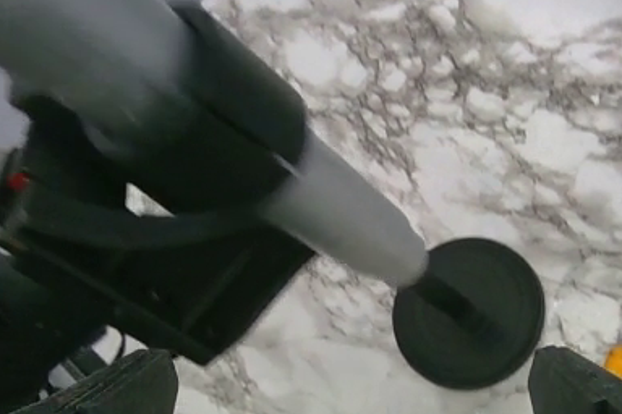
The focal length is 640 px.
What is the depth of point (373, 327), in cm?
48.8
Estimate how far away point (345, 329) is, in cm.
49.9
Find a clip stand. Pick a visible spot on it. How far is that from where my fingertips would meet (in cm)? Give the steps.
Where the fingertips would meet: pixel (350, 364), depth ≈ 14.9 cm
Clip stand: pixel (472, 317), depth ≈ 43.7 cm
Ahead = object depth - fingertip depth = 43.7 - 14.9 = 28.8 cm
Right of the fingertips ≈ 7.1 cm
Down from the fingertips ≈ 0.6 cm
Total distance = √(ahead² + right² + down²) = √(28.8² + 7.1² + 0.6²) = 29.7 cm
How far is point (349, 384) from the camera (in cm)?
48.4
